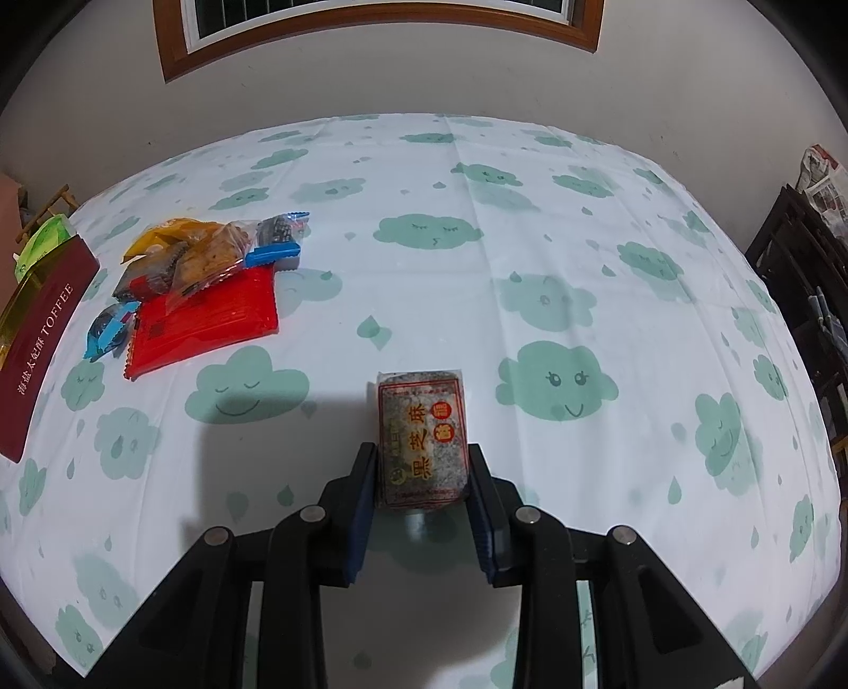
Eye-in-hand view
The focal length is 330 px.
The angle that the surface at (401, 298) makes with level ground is 0°.
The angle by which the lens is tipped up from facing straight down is 36°.
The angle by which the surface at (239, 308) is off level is 9°.
